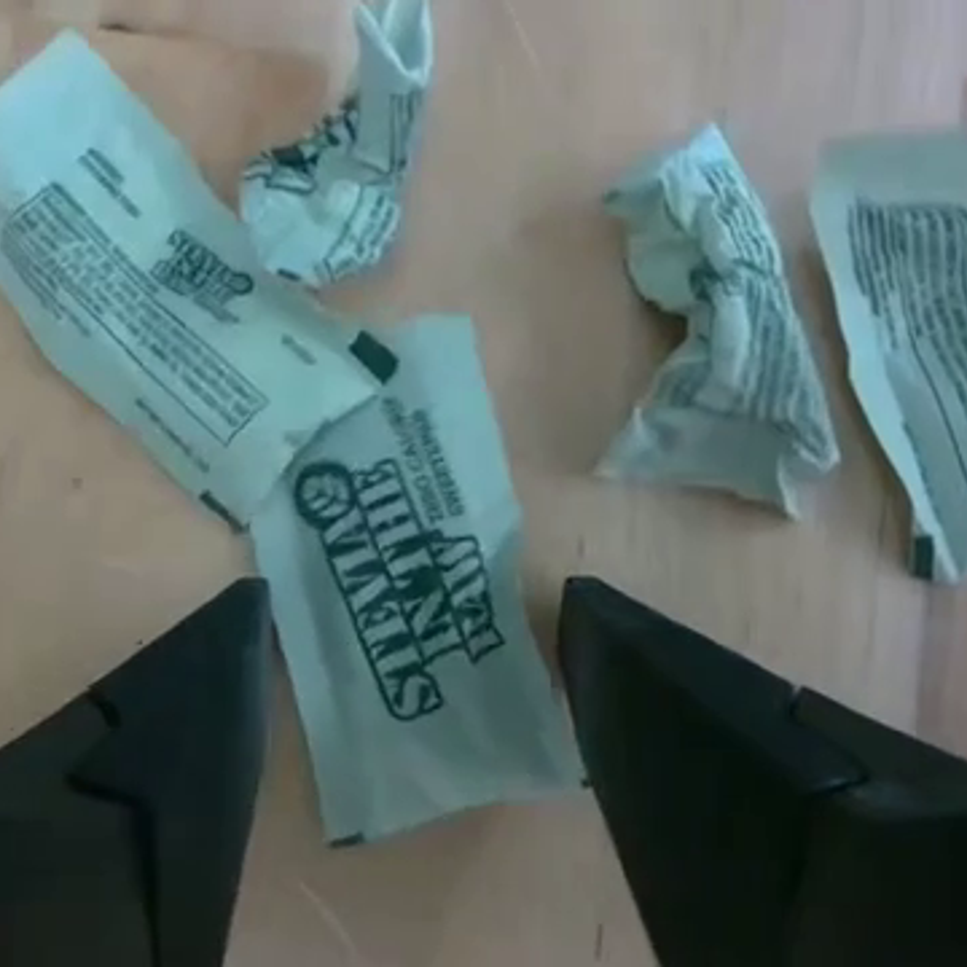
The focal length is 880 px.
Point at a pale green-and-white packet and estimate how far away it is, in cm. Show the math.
Pixel: (385, 533)
Endpoints: (358, 413), (456, 809)
Size in the image = √((456 − 358)² + (809 − 413)²) = 408 px
Real size ≈ 4.9 cm
Distance = focal length × real size ÷ size in the image = 880 × 4.9 ÷ 408 = 10.6 cm
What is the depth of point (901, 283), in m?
0.109
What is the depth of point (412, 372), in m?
0.111
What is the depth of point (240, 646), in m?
0.086
